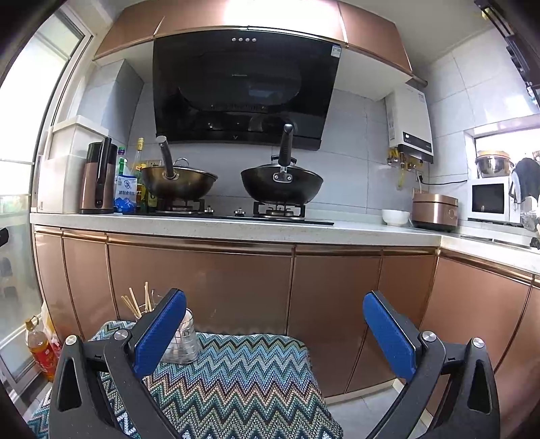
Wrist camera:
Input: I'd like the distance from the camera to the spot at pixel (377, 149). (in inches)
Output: 44.7 inches
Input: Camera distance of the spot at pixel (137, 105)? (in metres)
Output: 0.916 metres
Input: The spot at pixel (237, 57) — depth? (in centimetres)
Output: 62.8 centimetres
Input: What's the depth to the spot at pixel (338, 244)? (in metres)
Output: 0.562 metres
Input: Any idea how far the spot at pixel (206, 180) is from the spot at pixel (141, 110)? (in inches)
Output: 31.9 inches
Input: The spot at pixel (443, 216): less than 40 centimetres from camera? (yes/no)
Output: no
